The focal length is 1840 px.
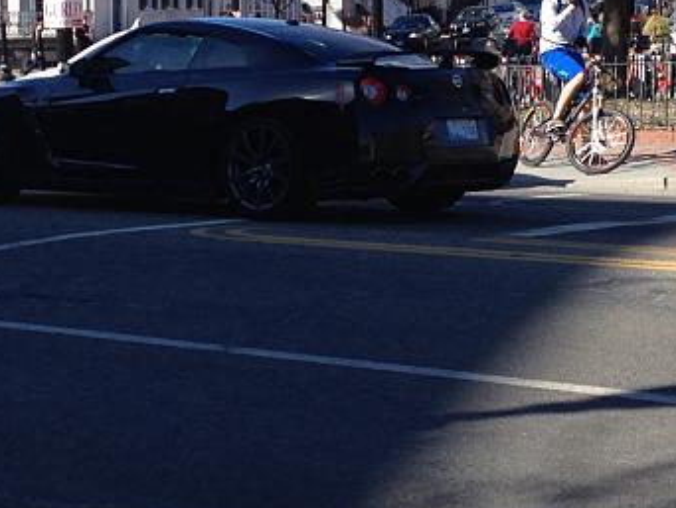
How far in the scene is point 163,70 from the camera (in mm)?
14274

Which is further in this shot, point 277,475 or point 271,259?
point 271,259

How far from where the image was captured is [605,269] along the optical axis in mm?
11178

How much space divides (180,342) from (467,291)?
6.85 ft

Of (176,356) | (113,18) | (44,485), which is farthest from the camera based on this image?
(113,18)

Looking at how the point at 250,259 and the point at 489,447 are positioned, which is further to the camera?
the point at 250,259

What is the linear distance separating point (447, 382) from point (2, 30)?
44.9 metres

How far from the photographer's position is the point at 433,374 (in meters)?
8.17

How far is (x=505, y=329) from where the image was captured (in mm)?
9237

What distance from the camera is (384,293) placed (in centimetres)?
1030

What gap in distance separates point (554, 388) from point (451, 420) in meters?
0.73

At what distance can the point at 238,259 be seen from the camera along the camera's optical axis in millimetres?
11566

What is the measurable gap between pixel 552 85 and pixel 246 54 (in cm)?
952

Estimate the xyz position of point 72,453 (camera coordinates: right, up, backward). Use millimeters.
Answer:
(-980, -736, -6802)

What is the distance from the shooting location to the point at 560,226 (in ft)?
44.7

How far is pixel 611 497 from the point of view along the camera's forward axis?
621cm

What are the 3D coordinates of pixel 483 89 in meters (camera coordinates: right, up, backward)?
(1.11, 1.25, -14.06)

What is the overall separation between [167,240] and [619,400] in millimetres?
5404

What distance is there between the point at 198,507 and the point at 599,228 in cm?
785

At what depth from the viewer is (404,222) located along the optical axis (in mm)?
13856

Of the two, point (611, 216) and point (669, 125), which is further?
point (669, 125)

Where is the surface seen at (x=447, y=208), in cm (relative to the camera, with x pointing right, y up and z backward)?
(88, 37, -1491)

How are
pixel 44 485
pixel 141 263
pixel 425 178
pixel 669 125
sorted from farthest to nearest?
1. pixel 669 125
2. pixel 425 178
3. pixel 141 263
4. pixel 44 485
